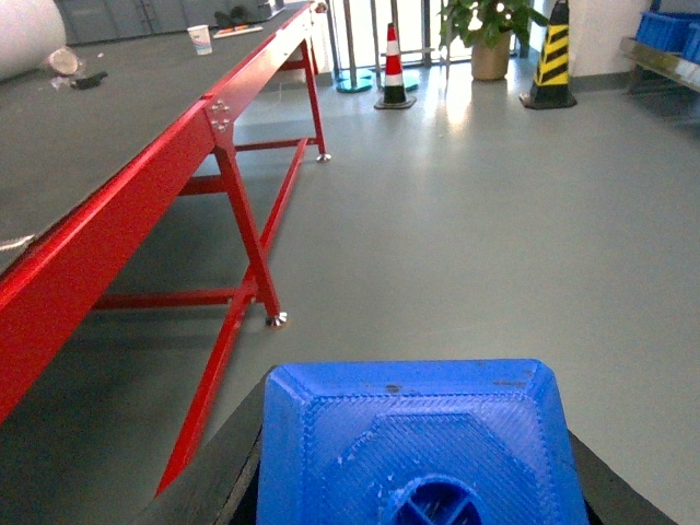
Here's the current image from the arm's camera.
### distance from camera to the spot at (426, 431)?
Somewhere near 6.2 cm.

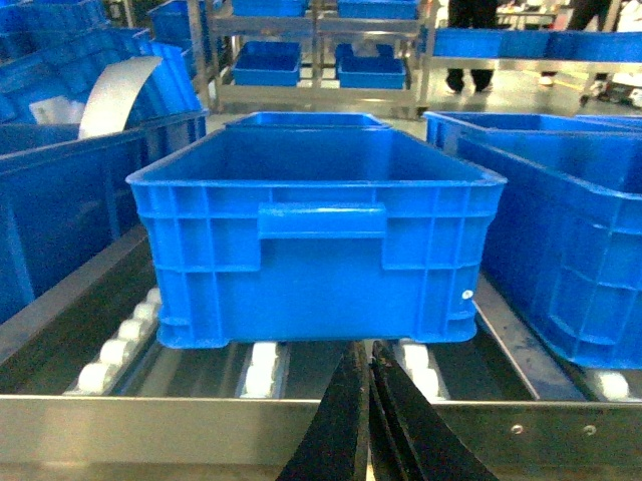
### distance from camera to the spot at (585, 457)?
Somewhere near 32.1 cm.

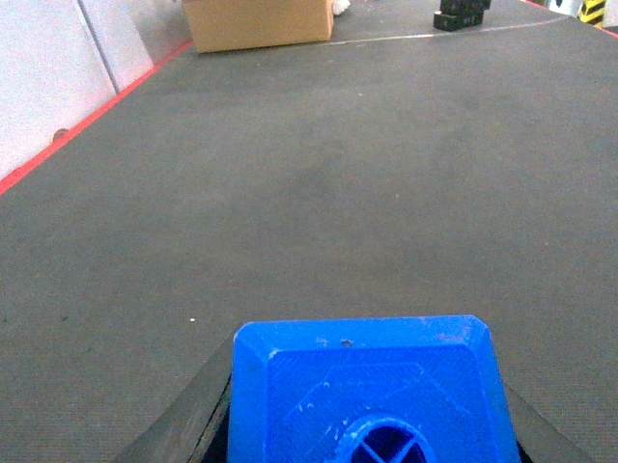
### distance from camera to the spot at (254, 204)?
Somewhere near 53.7 cm.

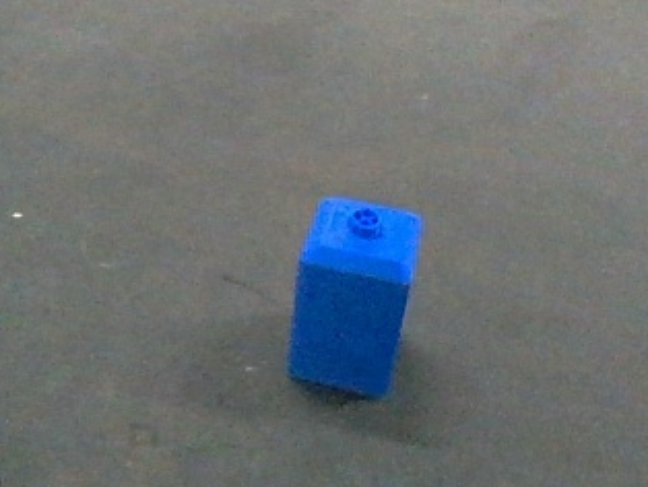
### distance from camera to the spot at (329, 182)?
Somewhere near 49.6 cm.

